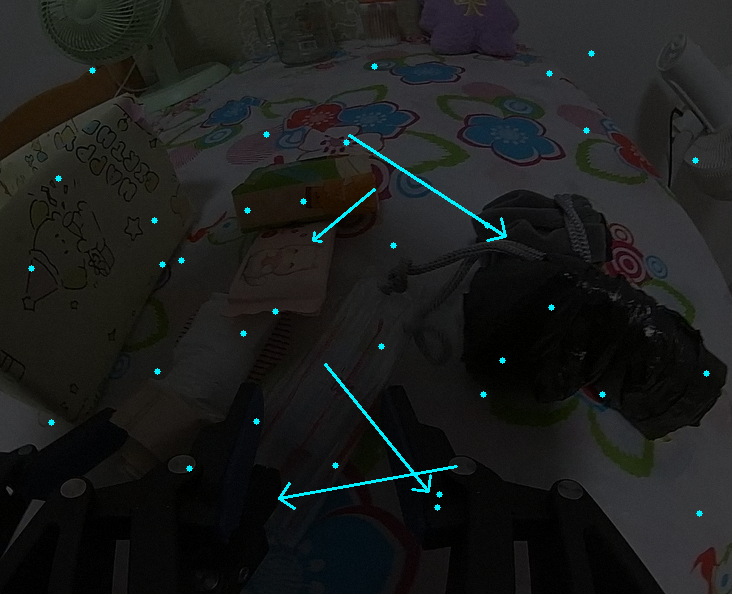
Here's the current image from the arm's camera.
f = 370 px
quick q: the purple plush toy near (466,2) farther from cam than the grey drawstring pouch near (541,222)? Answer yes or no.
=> yes
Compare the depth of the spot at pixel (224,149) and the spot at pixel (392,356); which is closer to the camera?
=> the spot at pixel (392,356)
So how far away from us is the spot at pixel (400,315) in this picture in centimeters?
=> 14.8 cm
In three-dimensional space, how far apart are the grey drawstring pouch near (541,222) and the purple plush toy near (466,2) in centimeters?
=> 42.0 cm
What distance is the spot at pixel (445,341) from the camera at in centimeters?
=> 14.5 cm
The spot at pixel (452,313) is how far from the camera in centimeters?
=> 15.4 cm
